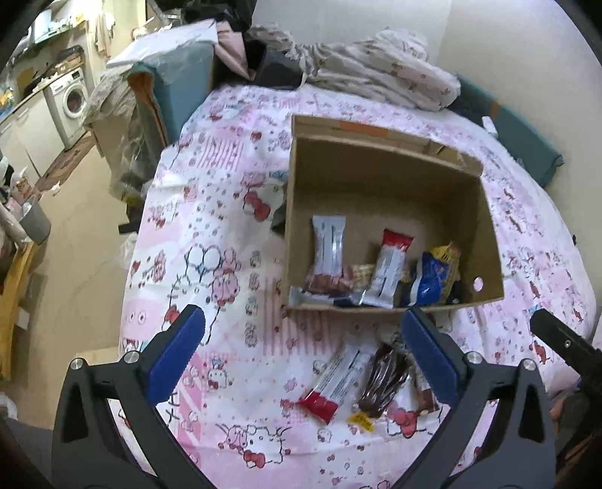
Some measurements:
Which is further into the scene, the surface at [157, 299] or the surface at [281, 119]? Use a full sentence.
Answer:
Looking at the surface at [157, 299] and the surface at [281, 119], the one further back is the surface at [281, 119].
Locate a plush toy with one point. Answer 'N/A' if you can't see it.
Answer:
N/A
